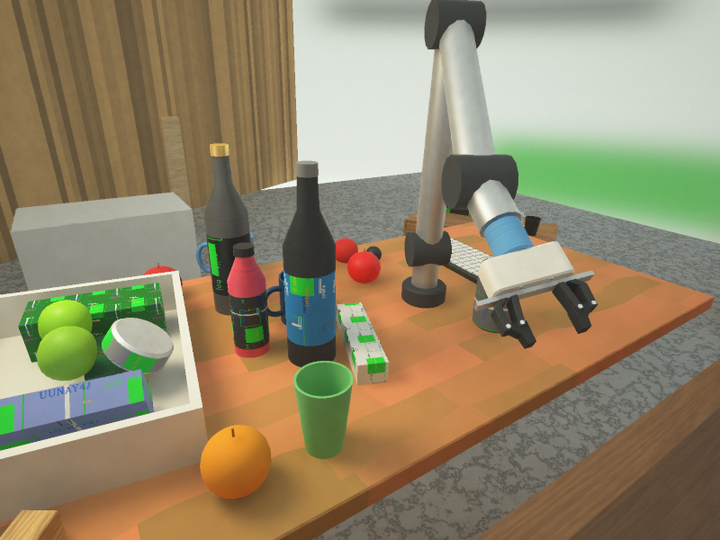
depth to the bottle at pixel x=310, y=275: 60 cm
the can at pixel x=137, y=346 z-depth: 56 cm
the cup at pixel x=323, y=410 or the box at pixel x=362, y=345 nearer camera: the cup
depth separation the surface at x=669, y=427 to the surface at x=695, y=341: 208 cm
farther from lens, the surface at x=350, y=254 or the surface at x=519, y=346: the surface at x=350, y=254
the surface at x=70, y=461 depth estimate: 43 cm
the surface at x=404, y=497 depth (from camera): 140 cm
